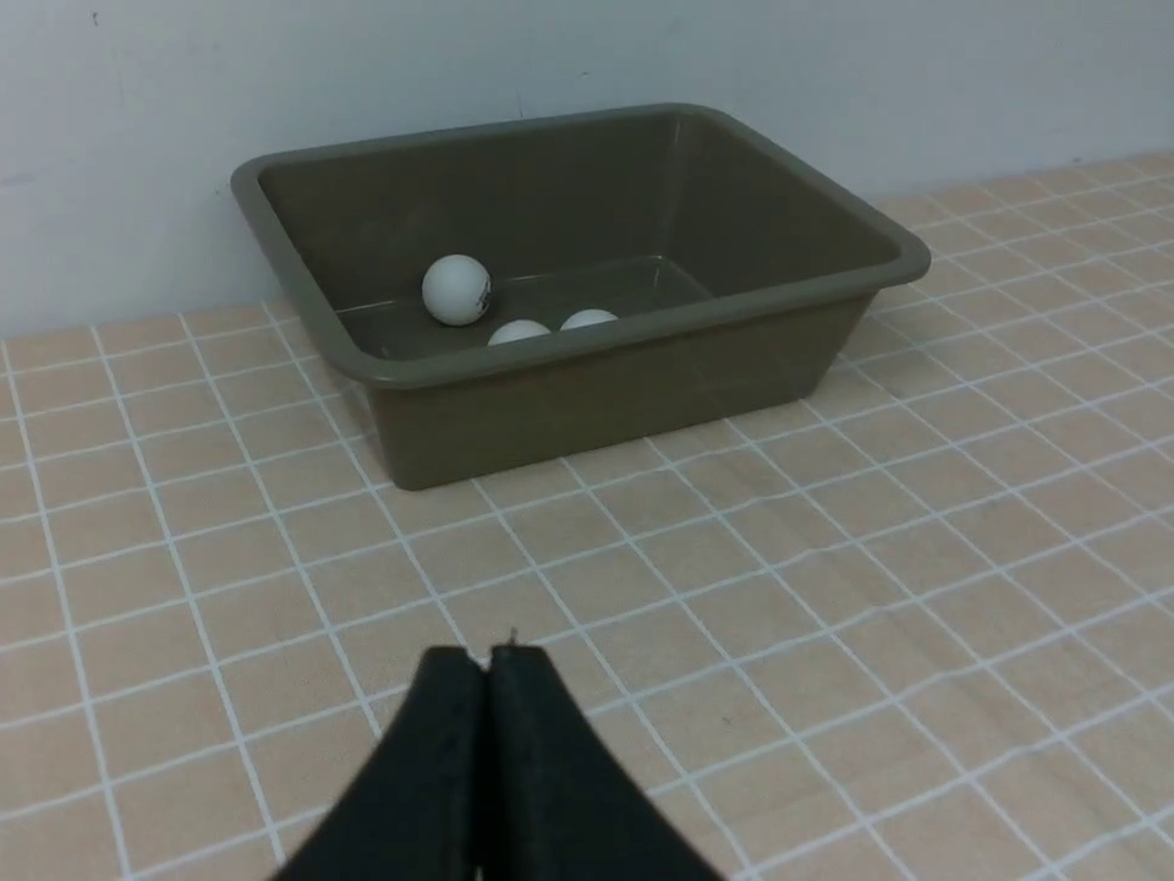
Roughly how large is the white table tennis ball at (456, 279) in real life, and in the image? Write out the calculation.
Actual size: about 3.9 cm
Endpoints: (456, 255), (456, 324)
Apparent size = 324 - 255 = 69 px
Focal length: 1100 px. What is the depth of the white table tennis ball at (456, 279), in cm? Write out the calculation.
Distance from the camera = focal length * actual size / apparent size = 1100 * 3.9 / 69 = 62.2 cm
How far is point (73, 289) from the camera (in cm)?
62.0
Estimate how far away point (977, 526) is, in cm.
52.1
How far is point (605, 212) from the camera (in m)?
0.681
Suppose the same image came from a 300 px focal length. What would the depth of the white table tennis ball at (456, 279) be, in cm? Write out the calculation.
Distance from the camera = focal length * actual size / apparent size = 300 * 3.9 / 69 = 17.0 cm
